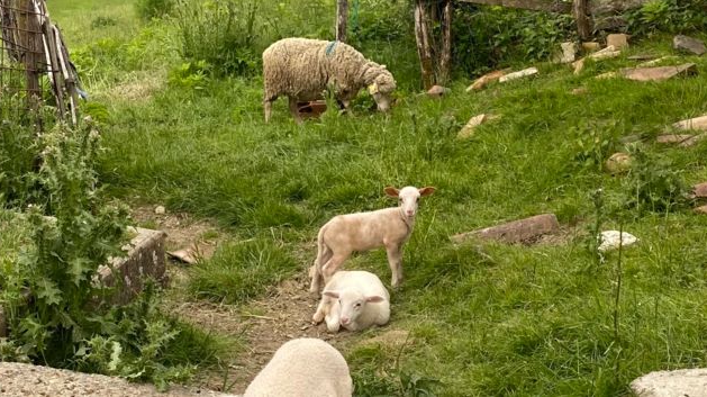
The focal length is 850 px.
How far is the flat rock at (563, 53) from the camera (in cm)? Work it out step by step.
Edges: (553, 51), (577, 51)
Real size ≈ 28.9 cm
Apparent size = 577 − 553 = 24 px
Depth = focal length × real size / apparent size = 850 × 28.9 / 24 = 1023.5 cm
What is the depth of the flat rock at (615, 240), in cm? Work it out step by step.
Edges: (597, 249), (638, 238)
Real size ≈ 28.7 cm
Apparent size = √((638 − 597)² + (249 − 238)²) = 42 px
Depth = focal length × real size / apparent size = 850 × 28.7 / 42 = 580.8 cm
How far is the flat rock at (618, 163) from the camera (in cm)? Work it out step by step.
Edges: (605, 163), (632, 163)
Real size ≈ 22.6 cm
Apparent size = 632 − 605 = 27 px
Depth = focal length × real size / apparent size = 850 × 22.6 / 27 = 711.5 cm
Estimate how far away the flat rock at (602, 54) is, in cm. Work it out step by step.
Edges: (590, 59), (619, 48)
Real size ≈ 35.8 cm
Apparent size = √((619 − 590)² + (59 − 48)²) = 31 px
Depth = focal length × real size / apparent size = 850 × 35.8 / 31 = 981.6 cm
